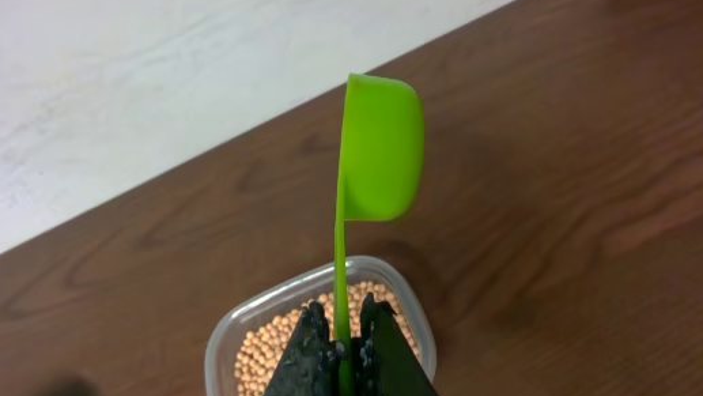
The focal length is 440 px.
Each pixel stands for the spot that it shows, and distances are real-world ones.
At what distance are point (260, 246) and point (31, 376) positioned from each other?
0.278m

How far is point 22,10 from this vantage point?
411mm

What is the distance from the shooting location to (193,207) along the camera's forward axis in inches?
20.90

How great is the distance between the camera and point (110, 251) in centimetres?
52.9

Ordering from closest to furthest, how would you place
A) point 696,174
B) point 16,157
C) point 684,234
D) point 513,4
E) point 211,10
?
point 684,234 → point 696,174 → point 211,10 → point 16,157 → point 513,4

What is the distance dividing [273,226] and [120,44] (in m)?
0.259

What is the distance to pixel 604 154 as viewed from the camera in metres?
0.414

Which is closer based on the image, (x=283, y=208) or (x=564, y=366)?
(x=564, y=366)

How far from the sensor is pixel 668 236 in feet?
1.166

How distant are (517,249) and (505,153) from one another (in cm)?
11.0

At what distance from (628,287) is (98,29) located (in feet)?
1.784

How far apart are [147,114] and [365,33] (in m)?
0.288

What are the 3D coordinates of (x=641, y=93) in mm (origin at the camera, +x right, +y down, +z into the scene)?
(285, -103, 441)

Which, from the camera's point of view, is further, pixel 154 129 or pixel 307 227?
pixel 154 129

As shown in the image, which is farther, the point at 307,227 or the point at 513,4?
the point at 513,4

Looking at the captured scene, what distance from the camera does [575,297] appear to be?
34.8 centimetres

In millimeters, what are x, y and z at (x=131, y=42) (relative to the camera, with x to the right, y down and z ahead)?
(-240, -169, 465)

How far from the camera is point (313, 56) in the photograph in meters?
0.550

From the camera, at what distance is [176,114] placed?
53.9cm

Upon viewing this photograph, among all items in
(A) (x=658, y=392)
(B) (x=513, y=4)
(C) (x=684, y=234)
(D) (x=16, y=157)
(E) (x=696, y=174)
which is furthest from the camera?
(B) (x=513, y=4)

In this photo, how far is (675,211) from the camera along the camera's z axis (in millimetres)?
365

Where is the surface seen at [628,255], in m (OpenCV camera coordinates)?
(0.218, 0.045, 0.355)

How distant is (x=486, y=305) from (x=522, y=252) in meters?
0.058
